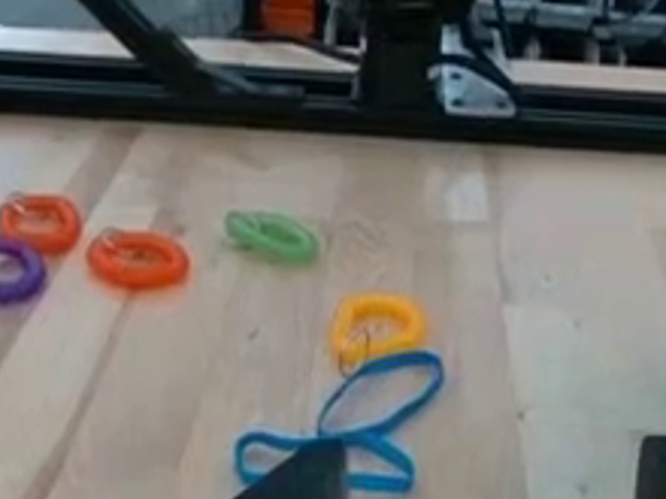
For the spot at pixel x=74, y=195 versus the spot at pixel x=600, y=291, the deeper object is the spot at pixel x=74, y=195.
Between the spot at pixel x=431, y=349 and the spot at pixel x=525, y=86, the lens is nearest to the spot at pixel x=431, y=349.
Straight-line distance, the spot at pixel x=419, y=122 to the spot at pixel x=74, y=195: 23.7 cm.
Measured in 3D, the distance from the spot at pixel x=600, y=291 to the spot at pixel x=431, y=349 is 11.2 cm.
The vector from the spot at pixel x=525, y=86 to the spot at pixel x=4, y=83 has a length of 38.1 cm.
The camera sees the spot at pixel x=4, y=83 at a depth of 71.8 cm.
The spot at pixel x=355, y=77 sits 70.1 cm from the camera.
